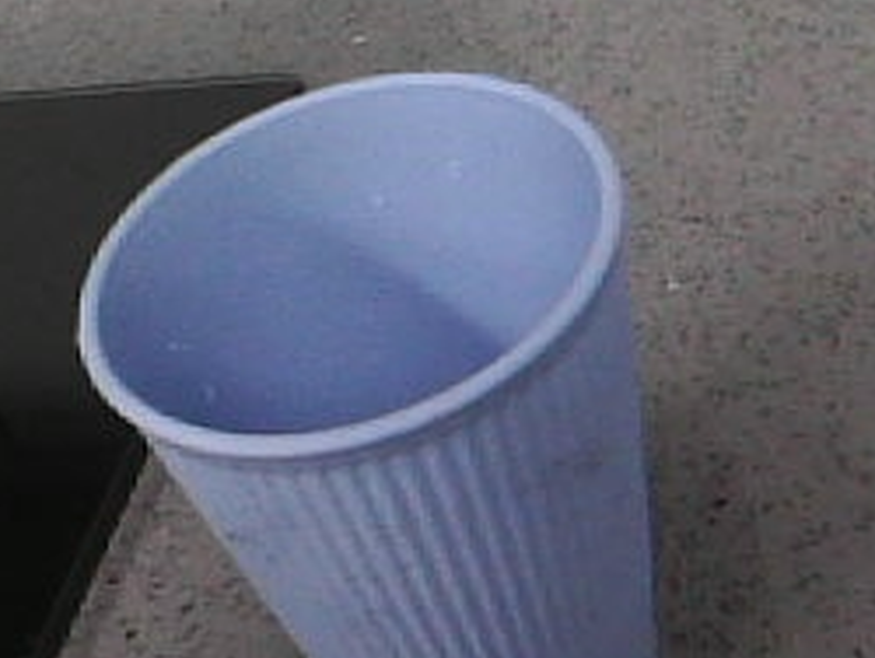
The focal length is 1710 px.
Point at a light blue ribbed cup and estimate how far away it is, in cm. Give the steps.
Location: (358, 313)
Edge pixels: (242, 125), (653, 652)
Apparent span = √((653 − 242)² + (652 − 125)²) = 668 px
Actual span ≈ 11.3 cm
Depth = focal length × actual span ÷ apparent span = 1710 × 11.3 ÷ 668 = 28.9 cm
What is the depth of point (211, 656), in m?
0.33
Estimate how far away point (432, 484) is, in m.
0.23
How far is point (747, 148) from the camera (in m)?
0.42
